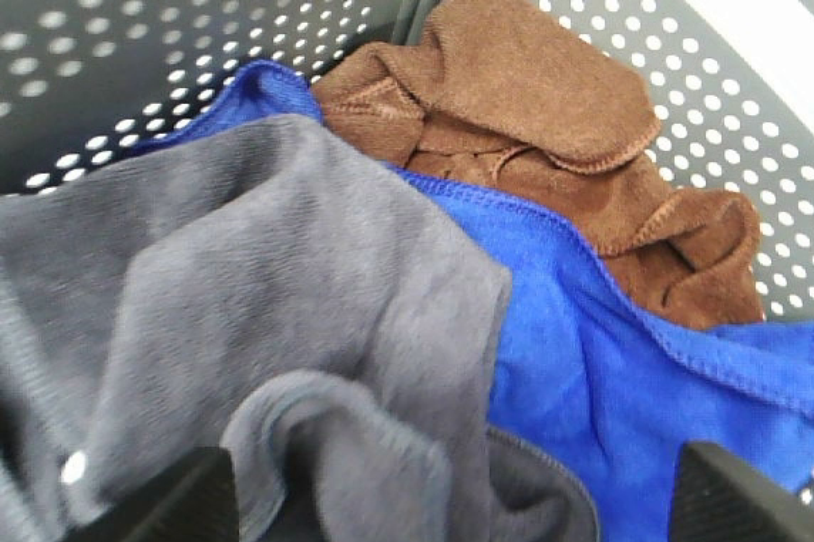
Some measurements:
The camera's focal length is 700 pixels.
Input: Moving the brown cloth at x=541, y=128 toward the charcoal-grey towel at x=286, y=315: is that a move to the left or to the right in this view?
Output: Left.
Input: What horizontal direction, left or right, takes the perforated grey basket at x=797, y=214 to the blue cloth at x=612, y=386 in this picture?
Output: Left.
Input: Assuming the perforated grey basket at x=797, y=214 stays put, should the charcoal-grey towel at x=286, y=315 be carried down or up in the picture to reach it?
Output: Up.
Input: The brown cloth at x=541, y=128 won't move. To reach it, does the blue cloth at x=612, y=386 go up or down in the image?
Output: Up.
